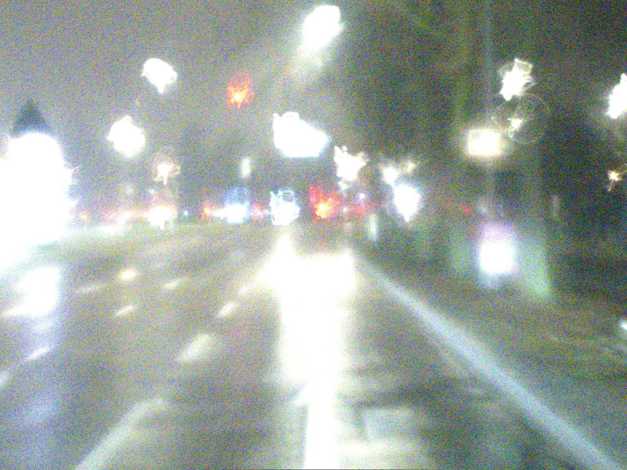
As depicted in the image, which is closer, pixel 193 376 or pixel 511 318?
pixel 193 376

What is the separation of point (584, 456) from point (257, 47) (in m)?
32.6

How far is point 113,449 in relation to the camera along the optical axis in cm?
879

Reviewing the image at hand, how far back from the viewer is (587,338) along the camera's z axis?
15.0 m

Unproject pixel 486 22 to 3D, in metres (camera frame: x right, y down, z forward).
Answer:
(3.57, -4.36, 27.71)

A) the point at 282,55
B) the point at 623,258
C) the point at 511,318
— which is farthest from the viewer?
the point at 282,55

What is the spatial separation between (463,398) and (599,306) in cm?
811

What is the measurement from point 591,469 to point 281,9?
29203 millimetres

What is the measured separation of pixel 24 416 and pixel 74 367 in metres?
3.20

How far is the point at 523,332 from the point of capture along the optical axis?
15365 millimetres

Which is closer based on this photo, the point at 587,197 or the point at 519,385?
the point at 519,385

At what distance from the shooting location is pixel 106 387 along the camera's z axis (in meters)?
12.0

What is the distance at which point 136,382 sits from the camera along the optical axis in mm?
12314

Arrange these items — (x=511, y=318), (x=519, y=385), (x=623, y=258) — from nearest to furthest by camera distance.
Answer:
(x=519, y=385)
(x=511, y=318)
(x=623, y=258)

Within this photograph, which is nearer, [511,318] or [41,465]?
[41,465]

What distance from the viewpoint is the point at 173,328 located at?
57.5ft

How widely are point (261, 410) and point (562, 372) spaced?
2.77m

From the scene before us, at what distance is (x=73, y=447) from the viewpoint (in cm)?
885

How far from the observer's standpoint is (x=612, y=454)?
314 inches

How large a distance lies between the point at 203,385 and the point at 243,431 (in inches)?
106

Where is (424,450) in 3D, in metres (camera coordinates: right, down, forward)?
(0.74, 1.44, 9.04)

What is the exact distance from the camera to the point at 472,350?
14585 millimetres

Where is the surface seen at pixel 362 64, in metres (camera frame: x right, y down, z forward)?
(1.65, -5.68, 44.89)
